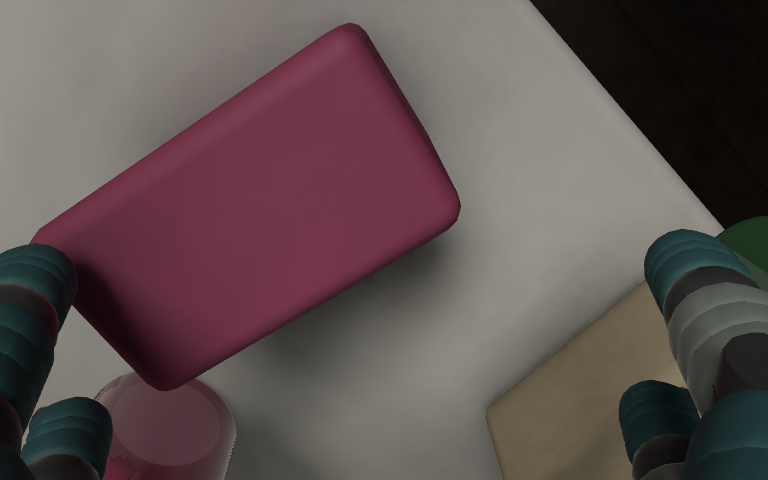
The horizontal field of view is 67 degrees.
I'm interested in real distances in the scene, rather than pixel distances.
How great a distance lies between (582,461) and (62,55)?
0.708ft

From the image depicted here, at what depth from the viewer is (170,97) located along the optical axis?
0.192 metres

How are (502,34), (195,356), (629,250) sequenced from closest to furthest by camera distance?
(195,356) → (502,34) → (629,250)

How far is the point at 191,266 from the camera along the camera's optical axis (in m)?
0.128

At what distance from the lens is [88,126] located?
19.5 centimetres

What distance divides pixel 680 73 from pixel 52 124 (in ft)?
3.146

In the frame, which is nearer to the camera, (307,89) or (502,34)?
(307,89)

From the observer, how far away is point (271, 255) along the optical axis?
12.8cm

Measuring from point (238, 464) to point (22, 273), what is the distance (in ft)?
0.573

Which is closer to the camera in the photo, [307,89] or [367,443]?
[307,89]

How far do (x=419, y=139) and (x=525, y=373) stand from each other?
0.147m

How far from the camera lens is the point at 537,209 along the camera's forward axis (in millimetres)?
211

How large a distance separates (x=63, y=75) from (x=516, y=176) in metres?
0.156

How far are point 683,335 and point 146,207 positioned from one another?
0.105 metres

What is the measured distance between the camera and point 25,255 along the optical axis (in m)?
0.107

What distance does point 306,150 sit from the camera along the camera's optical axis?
119 mm

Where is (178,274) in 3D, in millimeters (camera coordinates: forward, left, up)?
(129, 46, -8)

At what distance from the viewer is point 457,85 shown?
0.193 metres

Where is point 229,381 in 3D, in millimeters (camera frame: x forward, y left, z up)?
(234, 63, -58)

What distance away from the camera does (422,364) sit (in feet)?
0.767

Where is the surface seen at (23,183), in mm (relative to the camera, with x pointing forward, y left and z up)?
(201, 126, 20)

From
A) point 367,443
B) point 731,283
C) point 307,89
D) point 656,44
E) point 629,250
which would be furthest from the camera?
point 656,44

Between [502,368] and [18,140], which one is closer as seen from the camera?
[18,140]
